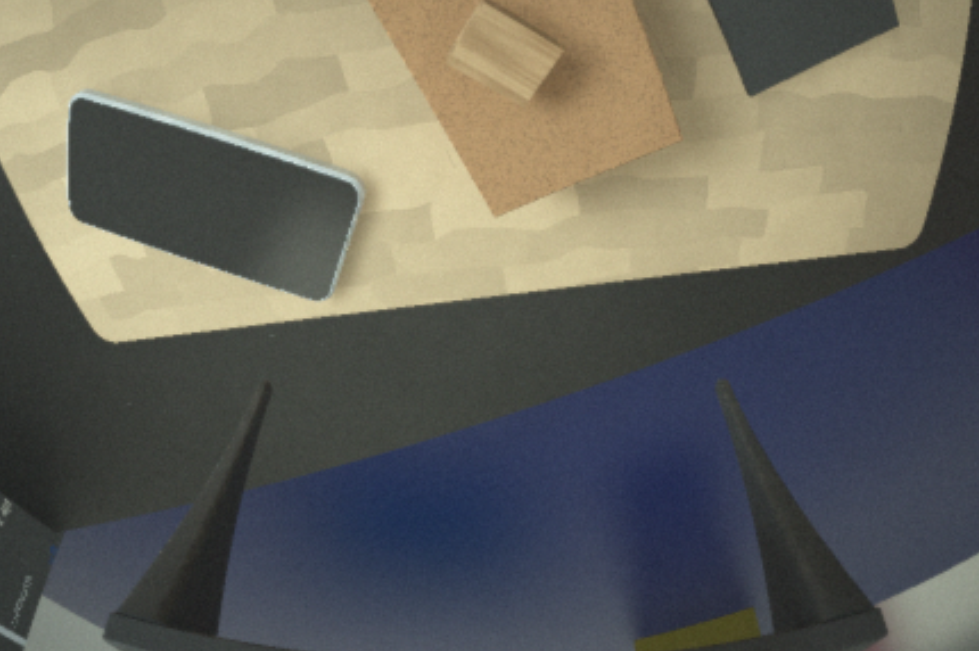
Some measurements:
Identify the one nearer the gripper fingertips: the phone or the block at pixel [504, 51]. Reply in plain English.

The closer one is the block.

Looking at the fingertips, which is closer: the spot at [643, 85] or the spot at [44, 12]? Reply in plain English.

Should be the spot at [643, 85].

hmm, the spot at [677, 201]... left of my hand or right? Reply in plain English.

Looks like right.

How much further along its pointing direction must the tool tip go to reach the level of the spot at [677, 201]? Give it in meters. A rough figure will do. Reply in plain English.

About 0.14 meters.

